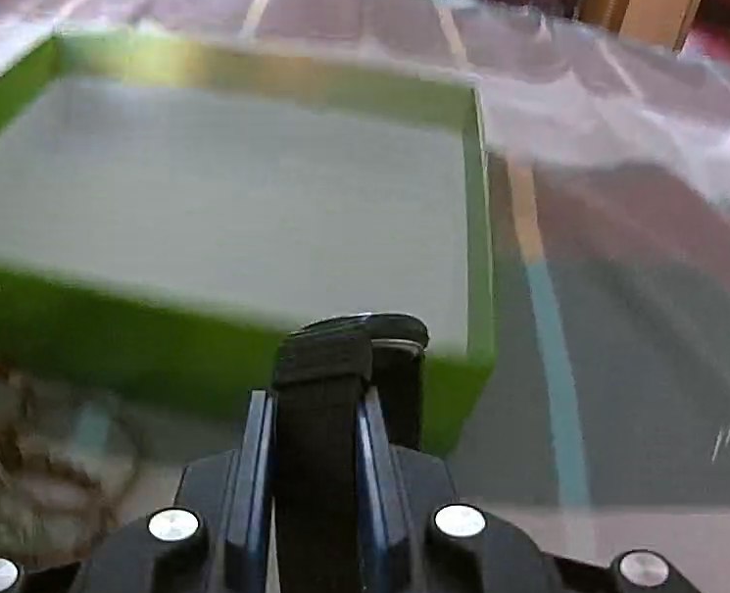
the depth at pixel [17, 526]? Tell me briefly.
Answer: 0.186 m from the camera.
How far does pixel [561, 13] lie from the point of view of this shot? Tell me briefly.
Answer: Roughly 2.332 m from the viewpoint.
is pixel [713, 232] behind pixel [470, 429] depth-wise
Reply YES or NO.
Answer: YES
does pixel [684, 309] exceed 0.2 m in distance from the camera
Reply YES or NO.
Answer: YES
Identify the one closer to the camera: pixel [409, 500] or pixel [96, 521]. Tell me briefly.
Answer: Should be pixel [409, 500].
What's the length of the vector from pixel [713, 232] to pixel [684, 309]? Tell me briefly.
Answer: ~0.089 m
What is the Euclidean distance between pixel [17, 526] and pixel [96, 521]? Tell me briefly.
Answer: approx 0.031 m
